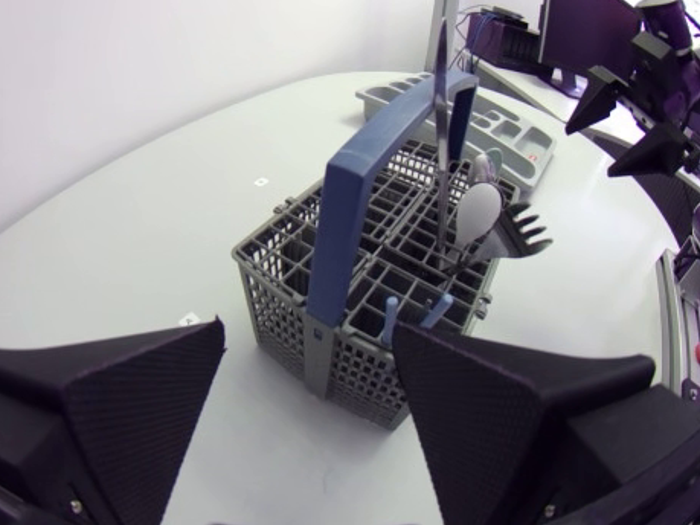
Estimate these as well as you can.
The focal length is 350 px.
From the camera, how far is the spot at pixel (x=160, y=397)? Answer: The spot at pixel (x=160, y=397) sits about 2.6 in away.
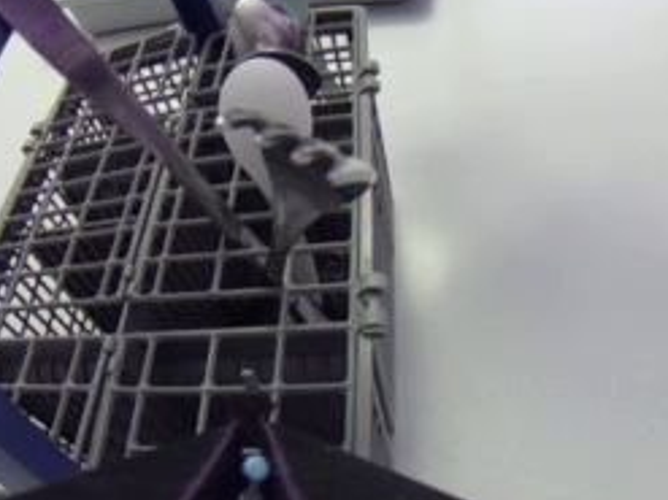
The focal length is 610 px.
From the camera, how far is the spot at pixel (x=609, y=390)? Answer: The spot at pixel (x=609, y=390) sits about 10.1 in away.
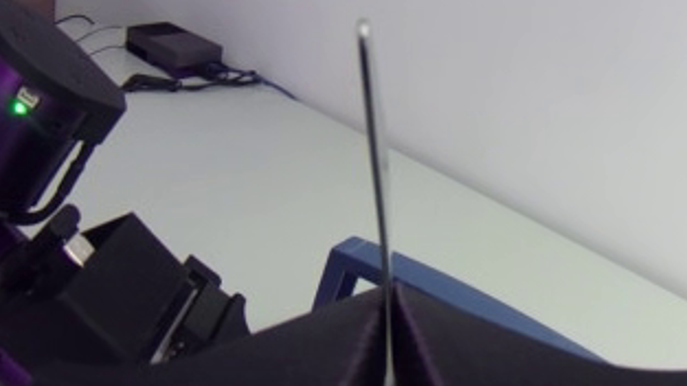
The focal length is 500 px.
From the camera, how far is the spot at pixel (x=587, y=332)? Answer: The spot at pixel (x=587, y=332) sits about 19.3 in away.
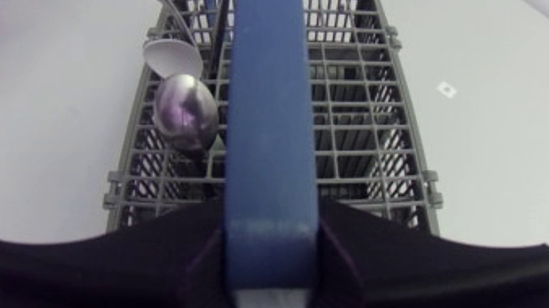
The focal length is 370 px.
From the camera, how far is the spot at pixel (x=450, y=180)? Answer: The spot at pixel (x=450, y=180) sits about 11.6 in away.
